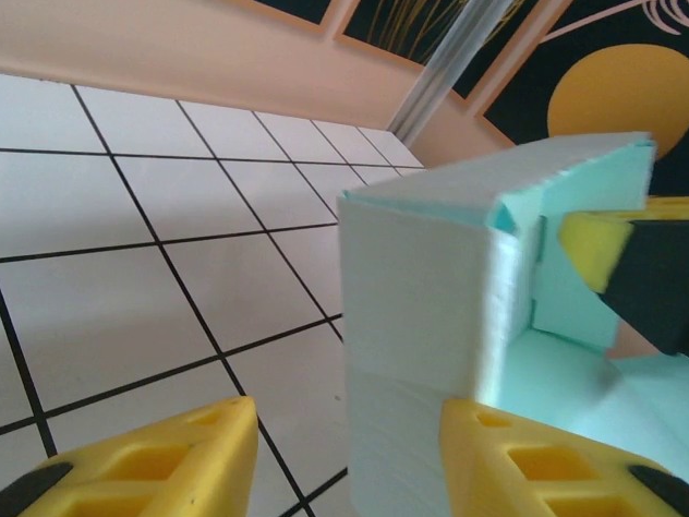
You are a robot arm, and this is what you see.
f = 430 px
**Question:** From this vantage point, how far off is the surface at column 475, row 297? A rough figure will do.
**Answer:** 8 centimeters

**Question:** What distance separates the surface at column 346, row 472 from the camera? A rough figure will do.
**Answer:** 26 centimeters

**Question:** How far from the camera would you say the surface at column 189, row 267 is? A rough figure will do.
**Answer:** 31 centimeters

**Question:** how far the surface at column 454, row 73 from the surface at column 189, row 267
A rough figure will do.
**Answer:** 60 centimeters

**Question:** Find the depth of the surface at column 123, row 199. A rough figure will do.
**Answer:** 33 centimeters

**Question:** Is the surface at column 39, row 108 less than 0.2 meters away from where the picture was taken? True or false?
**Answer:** false

